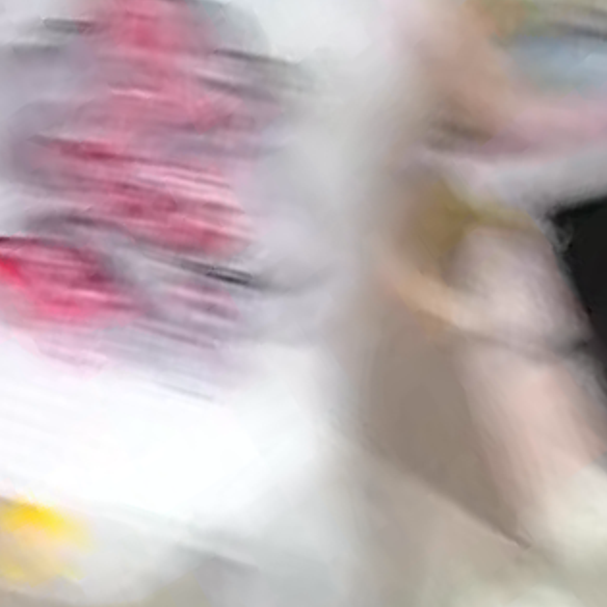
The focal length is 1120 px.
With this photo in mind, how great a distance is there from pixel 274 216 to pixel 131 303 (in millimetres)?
111

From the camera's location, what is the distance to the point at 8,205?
0.71 meters

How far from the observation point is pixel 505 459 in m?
0.60

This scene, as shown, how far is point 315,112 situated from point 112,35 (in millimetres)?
172

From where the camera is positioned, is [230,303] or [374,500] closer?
[374,500]

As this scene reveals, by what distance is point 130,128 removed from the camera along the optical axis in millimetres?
771

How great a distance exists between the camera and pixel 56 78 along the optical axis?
2.599ft

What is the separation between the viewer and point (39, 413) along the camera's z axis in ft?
2.12

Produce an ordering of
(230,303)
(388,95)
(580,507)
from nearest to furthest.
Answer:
(580,507), (230,303), (388,95)

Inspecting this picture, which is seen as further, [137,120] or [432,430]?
[137,120]

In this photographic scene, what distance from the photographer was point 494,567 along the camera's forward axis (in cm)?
58.8

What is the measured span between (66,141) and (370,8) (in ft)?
0.79

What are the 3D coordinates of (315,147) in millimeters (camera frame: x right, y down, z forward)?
(7, -106, 760)

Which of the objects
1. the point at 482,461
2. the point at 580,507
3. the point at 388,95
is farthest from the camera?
the point at 388,95

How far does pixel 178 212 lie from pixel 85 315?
9.7 cm

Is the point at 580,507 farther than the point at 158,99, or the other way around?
the point at 158,99

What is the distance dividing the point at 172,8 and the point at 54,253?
9.75 inches

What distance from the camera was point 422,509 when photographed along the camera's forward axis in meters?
0.59

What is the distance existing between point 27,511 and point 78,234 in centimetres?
19.1

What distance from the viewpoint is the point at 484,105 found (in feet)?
2.46

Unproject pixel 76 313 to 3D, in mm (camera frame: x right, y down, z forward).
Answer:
(-140, 6, 682)

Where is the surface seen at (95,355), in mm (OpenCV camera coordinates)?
(-126, 32, 670)

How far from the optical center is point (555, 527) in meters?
0.58
